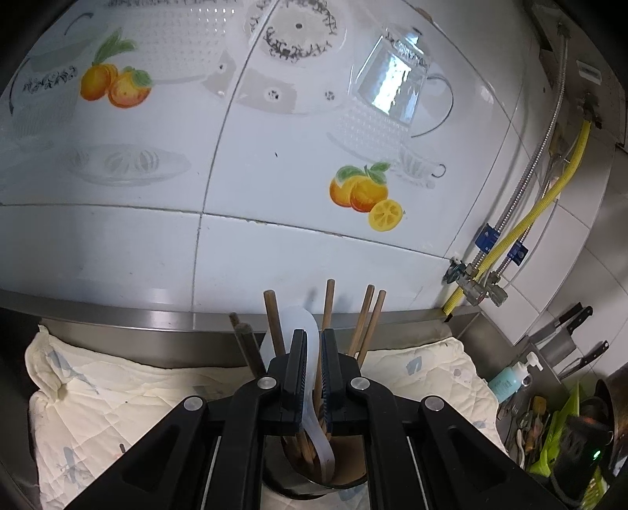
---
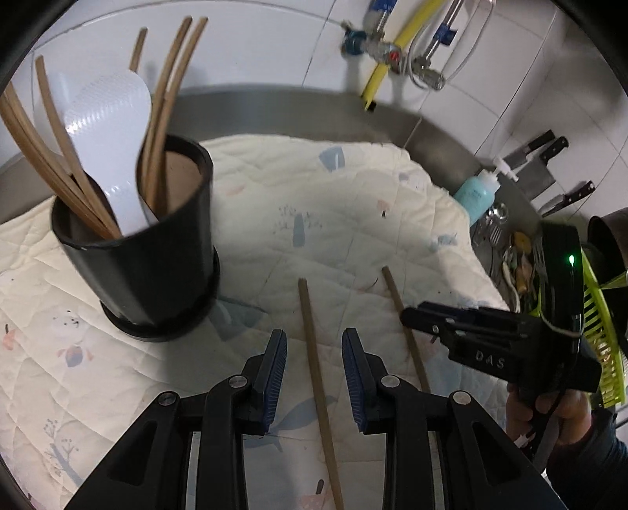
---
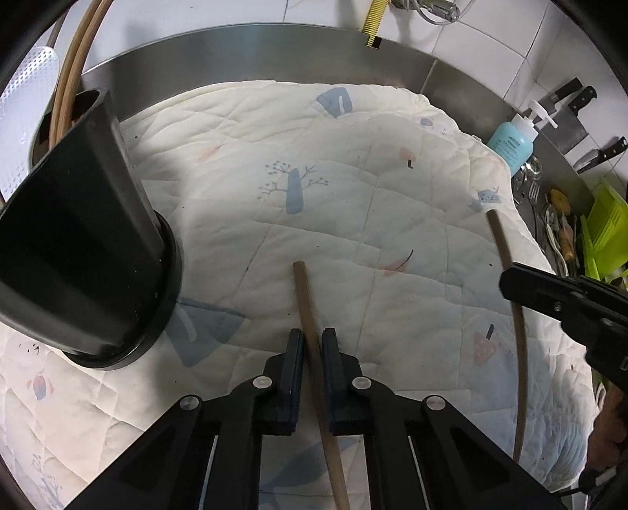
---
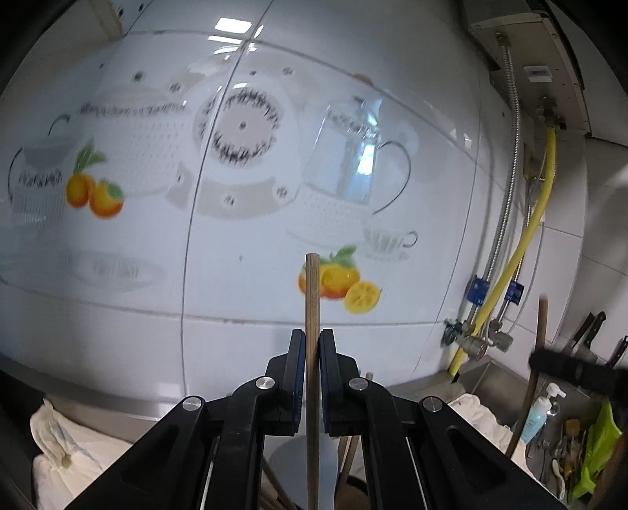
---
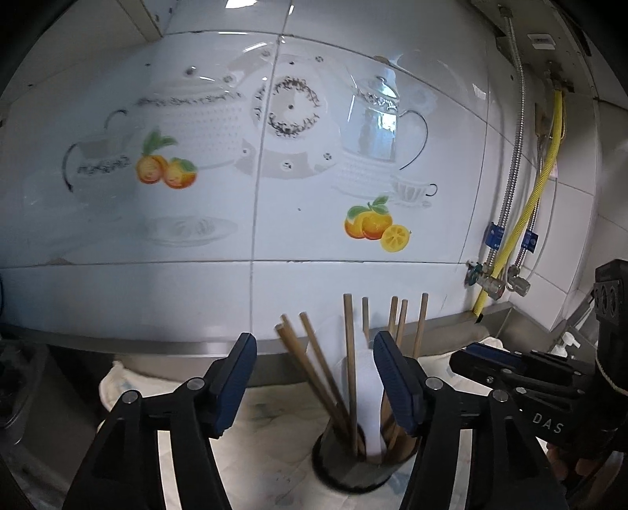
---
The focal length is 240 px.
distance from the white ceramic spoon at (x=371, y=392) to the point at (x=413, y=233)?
Around 0.21 m.
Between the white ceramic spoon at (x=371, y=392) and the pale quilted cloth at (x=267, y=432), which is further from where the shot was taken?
The pale quilted cloth.
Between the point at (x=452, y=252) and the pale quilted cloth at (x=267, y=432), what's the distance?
Around 0.38 m.
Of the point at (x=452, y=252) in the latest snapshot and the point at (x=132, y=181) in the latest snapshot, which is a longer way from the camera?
The point at (x=452, y=252) in the latest snapshot.
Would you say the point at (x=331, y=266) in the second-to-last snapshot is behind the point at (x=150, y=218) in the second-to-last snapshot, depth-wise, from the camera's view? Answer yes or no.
Yes.
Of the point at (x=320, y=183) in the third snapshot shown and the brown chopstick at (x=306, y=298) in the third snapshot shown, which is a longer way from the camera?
The point at (x=320, y=183) in the third snapshot shown.
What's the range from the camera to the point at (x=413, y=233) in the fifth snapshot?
Around 0.30 m.
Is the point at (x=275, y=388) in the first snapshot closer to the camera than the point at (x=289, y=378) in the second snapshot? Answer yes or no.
Yes.
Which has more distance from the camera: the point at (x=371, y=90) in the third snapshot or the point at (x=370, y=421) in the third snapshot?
The point at (x=371, y=90) in the third snapshot.
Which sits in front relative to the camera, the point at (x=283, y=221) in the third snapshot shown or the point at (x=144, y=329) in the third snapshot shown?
The point at (x=144, y=329) in the third snapshot shown.
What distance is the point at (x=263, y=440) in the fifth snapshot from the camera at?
Around 0.26 m.
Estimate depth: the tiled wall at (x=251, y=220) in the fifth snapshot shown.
Around 0.23 m.
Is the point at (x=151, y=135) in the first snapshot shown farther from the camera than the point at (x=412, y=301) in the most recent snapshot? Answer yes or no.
No.
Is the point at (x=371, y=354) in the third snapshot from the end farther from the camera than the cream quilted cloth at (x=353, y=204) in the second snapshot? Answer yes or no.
No.
